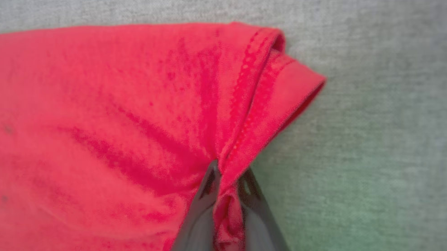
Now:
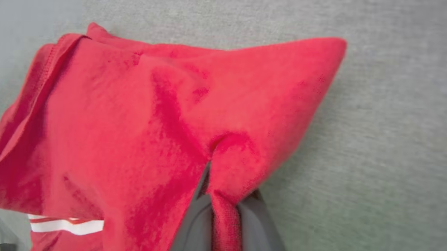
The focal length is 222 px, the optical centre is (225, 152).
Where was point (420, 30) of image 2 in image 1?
out of view
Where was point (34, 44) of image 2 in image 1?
out of view
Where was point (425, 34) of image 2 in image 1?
out of view
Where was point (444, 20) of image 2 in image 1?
out of view
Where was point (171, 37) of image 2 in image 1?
out of view
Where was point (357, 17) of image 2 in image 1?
out of view
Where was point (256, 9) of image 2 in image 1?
out of view
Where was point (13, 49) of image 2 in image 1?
out of view
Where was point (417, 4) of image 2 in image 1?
out of view
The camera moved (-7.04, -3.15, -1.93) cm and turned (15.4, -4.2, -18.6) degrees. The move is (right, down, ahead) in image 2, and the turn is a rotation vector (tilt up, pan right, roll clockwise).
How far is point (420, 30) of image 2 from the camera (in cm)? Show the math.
In image 1: out of view, so can't triangulate
Estimated depth ≈ 12.0 cm
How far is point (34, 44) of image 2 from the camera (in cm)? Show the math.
In image 1: out of view, so can't triangulate
Estimated depth ≈ 25.4 cm
